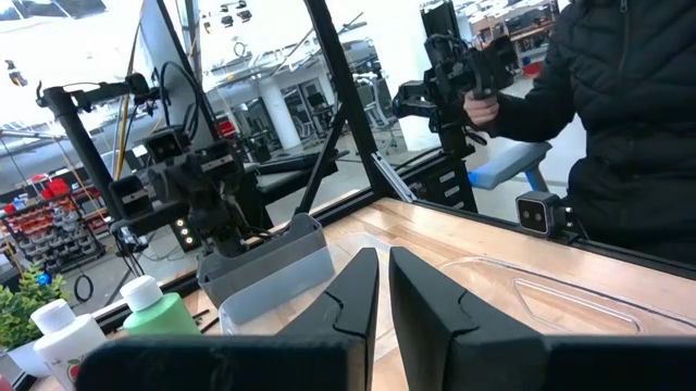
How far ahead of the fingertips, along the approach axis, is the white bottle? -> 7.7 inches
The white cap near (134, 293): nearer than 10 inches to the end effector's fingertips? -> No
What is the vertical displacement of the white bottle from the gripper axis in the gripper's frame? -> Down by 8.4 inches
Does the white bottle appear on the left or right relative to the tool tip? -> Left
